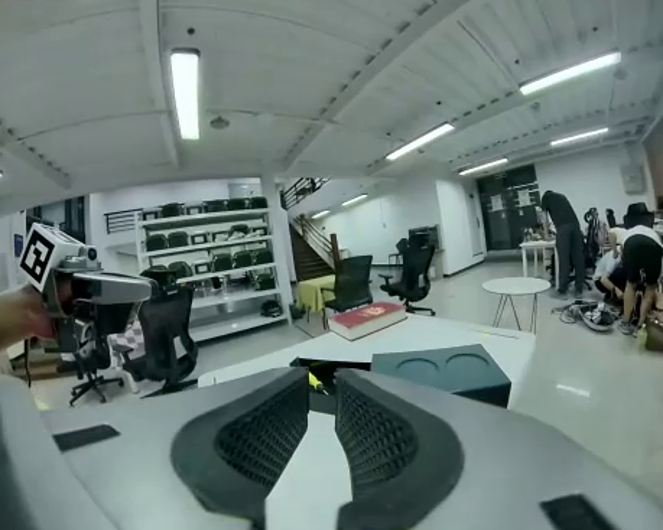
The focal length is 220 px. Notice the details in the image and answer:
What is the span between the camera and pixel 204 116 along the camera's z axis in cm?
213.4

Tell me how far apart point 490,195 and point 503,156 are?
61.97 inches

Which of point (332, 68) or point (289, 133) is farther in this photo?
point (289, 133)

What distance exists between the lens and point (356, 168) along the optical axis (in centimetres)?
483.8

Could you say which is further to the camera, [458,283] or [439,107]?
[458,283]

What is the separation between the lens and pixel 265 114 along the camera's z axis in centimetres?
205.7

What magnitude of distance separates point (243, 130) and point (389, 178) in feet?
12.40

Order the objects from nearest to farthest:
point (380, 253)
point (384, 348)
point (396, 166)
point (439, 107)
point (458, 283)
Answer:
point (384, 348), point (439, 107), point (458, 283), point (396, 166), point (380, 253)

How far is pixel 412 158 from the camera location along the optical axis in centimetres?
449.5

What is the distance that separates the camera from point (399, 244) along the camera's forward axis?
5.47 m

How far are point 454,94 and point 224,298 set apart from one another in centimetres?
445.4

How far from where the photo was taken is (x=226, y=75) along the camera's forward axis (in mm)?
1621

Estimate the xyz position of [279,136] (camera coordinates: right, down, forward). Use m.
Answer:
(-0.807, -2.028, 3.090)

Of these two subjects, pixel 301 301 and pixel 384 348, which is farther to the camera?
pixel 301 301

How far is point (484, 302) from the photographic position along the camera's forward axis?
2948mm

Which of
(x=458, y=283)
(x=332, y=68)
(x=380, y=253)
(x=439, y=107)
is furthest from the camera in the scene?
(x=380, y=253)

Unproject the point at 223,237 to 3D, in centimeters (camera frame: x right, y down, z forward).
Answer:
(-163.4, -41.6, 306.8)

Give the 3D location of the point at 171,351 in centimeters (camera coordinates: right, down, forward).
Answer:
(-119.8, 65.5, 134.7)

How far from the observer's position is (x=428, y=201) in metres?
4.94

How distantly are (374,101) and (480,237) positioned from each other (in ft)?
16.93

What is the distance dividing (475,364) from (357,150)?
443.4 centimetres

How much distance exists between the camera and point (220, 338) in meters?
3.02

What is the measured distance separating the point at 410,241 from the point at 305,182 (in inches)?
146.89
